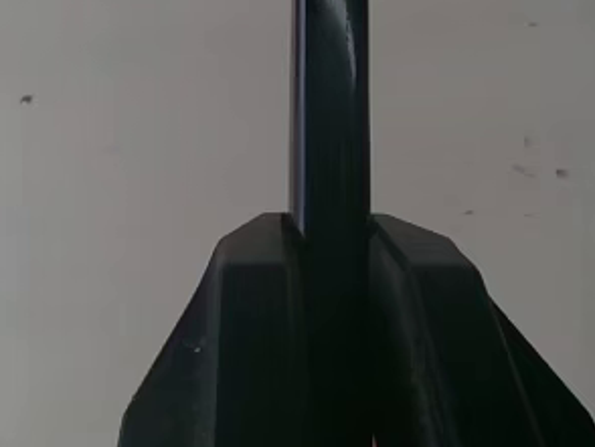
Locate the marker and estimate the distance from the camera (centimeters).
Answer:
(326, 53), 9.3 centimeters

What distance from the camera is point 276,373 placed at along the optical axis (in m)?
0.07

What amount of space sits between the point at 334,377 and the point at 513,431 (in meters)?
0.03

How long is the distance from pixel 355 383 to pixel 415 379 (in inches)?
0.63

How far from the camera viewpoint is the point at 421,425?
6.9 centimetres

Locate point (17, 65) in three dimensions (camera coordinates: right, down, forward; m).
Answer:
(-0.073, -0.041, 0.201)

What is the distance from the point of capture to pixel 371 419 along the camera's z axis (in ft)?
0.28

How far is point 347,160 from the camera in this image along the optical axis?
0.296ft

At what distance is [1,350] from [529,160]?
113mm

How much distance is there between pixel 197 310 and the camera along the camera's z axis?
0.239ft

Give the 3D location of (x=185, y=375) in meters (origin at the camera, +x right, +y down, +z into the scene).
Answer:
(-0.010, 0.013, 0.068)

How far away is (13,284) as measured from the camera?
0.558 feet

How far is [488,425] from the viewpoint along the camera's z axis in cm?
6.4

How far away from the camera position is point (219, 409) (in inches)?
2.49
